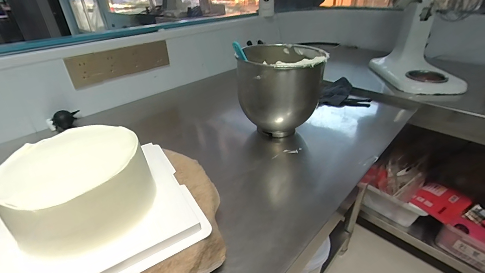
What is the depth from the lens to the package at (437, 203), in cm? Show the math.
Edge pixels: (420, 187), (462, 213)
Real span across the view ≈ 20.6 cm
Span in the image = √((462 - 420)² + (213 - 187)²) = 49 px
Focal length ≈ 250 px
Depth = focal length · real span / span in the image = 250 · 20.6 / 49 = 105.1 cm
